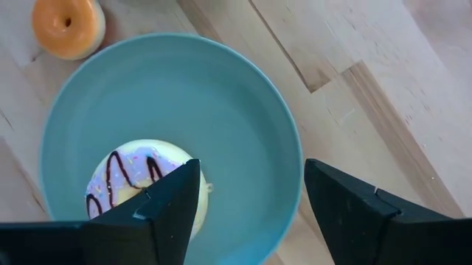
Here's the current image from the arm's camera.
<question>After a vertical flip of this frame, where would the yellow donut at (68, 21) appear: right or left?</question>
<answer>Left</answer>
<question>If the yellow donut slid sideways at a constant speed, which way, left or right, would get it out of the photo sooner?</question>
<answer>Left</answer>
